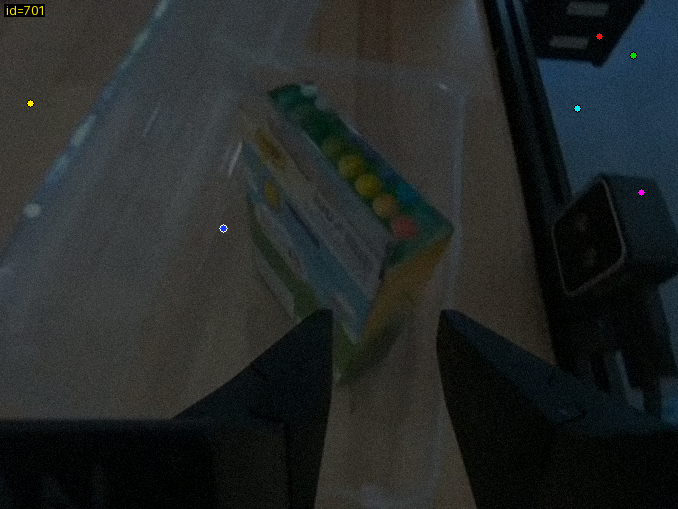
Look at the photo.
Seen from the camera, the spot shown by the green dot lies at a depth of 154.1 cm.
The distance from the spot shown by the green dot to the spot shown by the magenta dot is 173.6 cm.
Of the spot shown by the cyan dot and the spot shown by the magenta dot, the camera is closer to the spot shown by the magenta dot.
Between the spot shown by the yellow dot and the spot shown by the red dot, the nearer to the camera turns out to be the spot shown by the yellow dot.
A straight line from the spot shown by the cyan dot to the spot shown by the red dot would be 96.7 cm long.
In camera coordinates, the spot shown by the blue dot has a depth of 24.2 cm.
